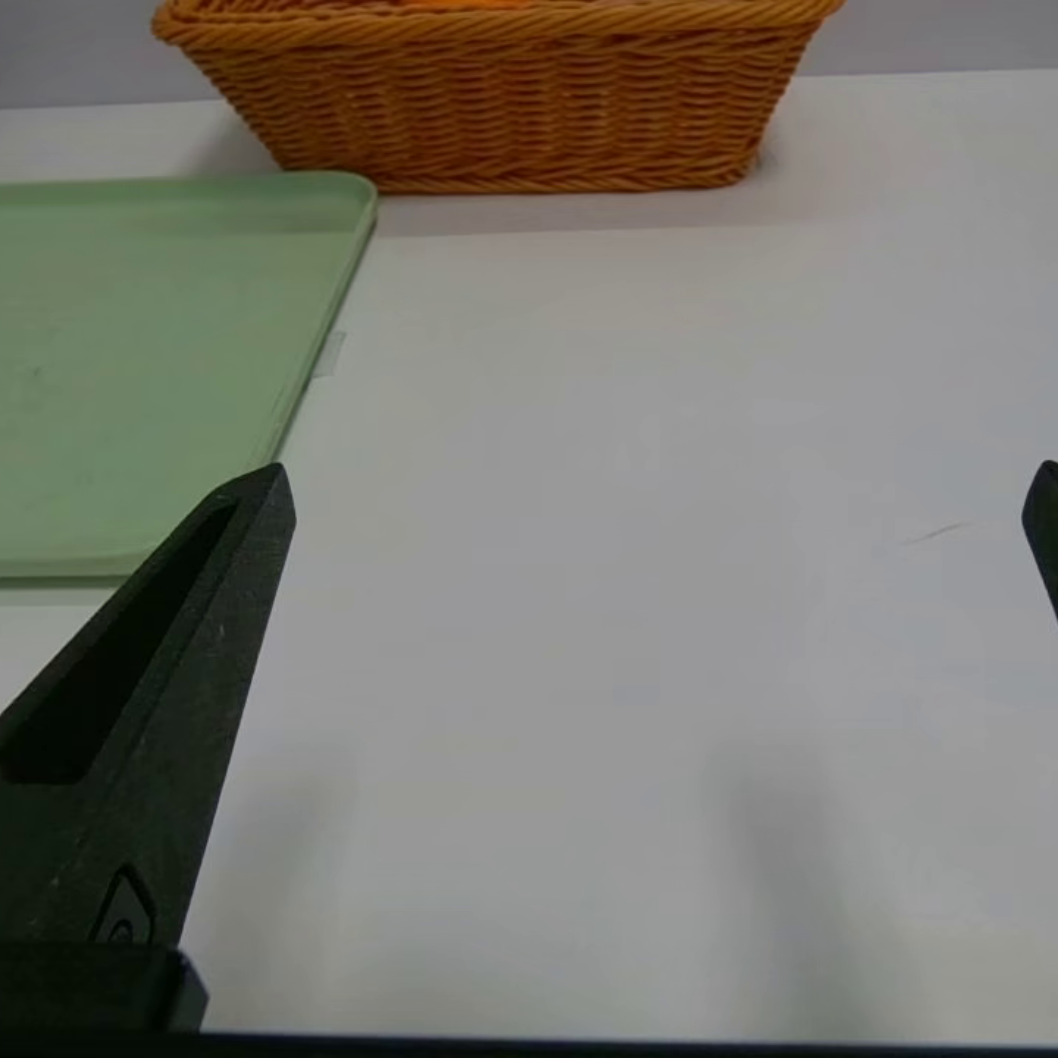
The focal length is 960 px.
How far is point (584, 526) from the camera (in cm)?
27.3
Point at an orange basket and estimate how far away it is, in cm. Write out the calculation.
Location: (444, 97)
Edge pixels: (225, 96), (781, 96)
Size in pixels = 781 − 225 = 556 px
True size ≈ 24.3 cm
Distance from the camera = focal length × true size / size in pixels = 960 × 24.3 / 556 = 42.0 cm
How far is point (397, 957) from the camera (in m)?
0.185
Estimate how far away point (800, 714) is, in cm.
22.3
